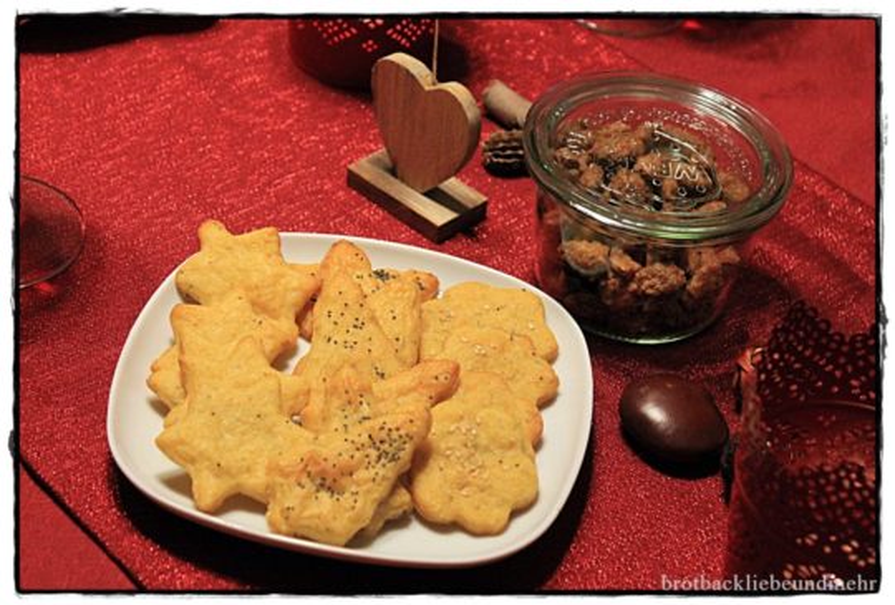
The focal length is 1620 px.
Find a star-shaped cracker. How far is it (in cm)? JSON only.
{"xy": [229, 421], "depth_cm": 63.1}
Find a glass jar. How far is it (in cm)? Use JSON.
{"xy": [647, 201], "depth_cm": 71.7}
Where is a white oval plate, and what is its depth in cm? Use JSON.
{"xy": [398, 536], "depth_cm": 62.7}
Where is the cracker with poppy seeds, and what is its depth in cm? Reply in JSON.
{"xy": [357, 454], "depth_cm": 61.5}
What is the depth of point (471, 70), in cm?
91.3
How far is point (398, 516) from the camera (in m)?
0.627
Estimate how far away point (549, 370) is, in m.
0.683
